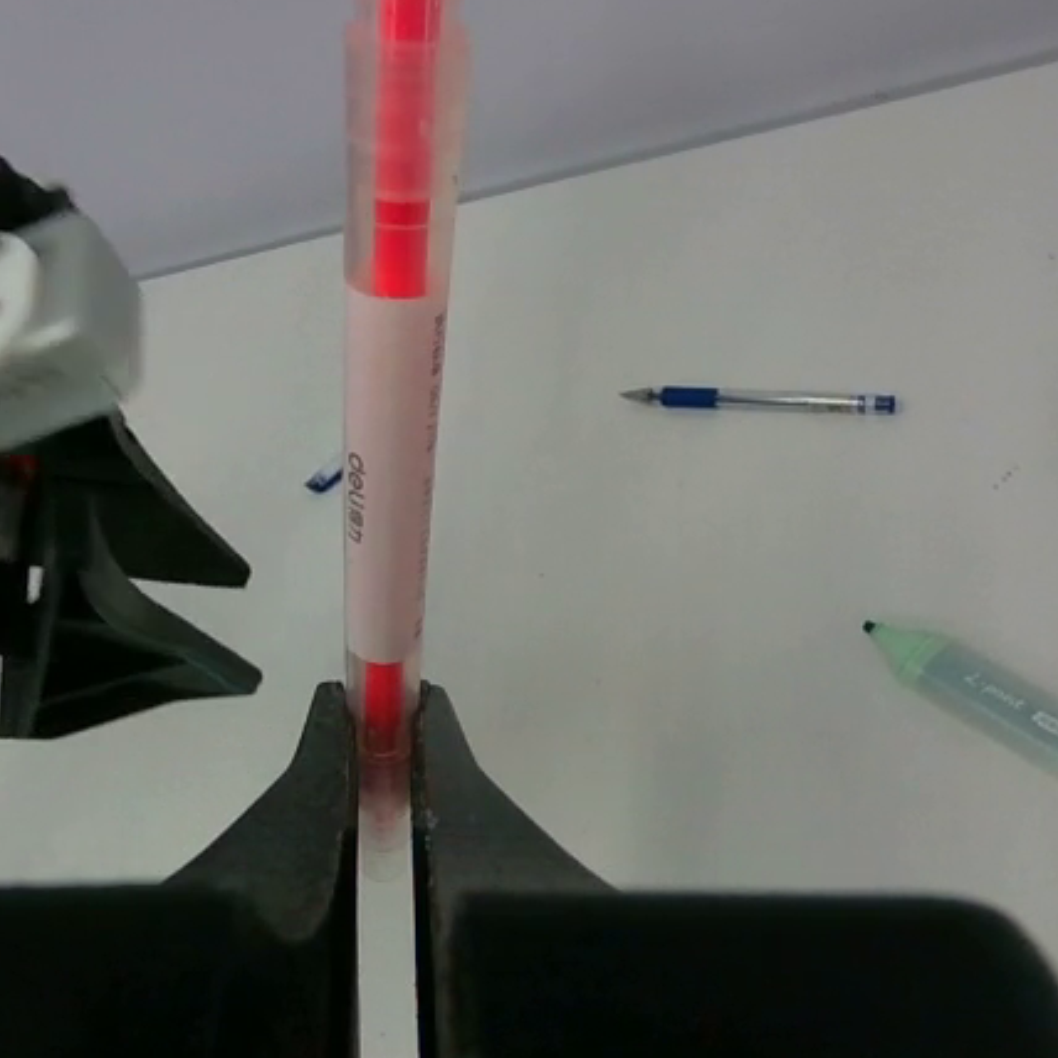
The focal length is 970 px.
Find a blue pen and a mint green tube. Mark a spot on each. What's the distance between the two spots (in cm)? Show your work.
Blue pen: at (678, 399), depth: about 50.4 cm
Mint green tube: at (985, 695), depth: about 35.2 cm
Gap in the image plane: about 15.3 cm
Depth gap = 50.4 - 35.2 = 15.2 cm
Distance = sqrt(gap in the image plane^2 + depth gap^2) = sqrt(15.3^2 + 15.2^2) = 21.6 cm
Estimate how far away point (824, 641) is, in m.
0.403
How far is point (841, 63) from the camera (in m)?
0.584
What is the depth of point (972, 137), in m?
0.518
